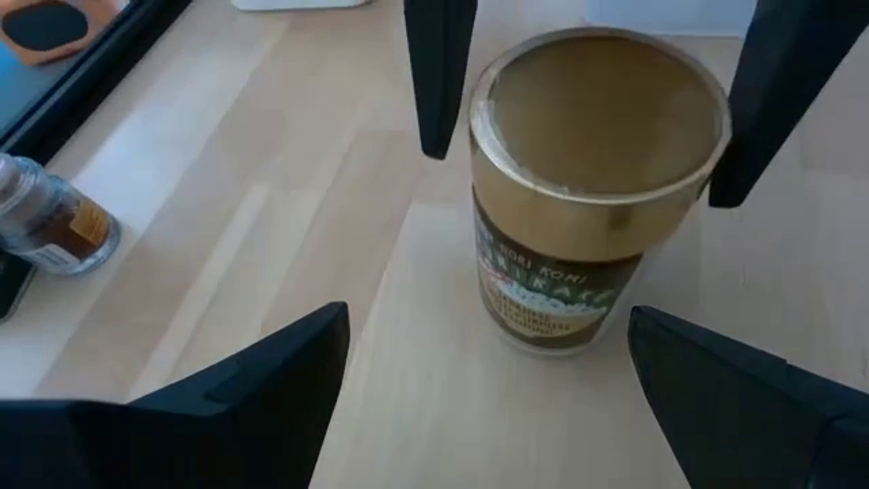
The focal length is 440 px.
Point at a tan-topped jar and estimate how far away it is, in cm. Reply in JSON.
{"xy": [602, 114], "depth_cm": 10.2}
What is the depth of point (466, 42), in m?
0.118
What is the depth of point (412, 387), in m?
0.181
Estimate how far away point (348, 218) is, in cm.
22.8
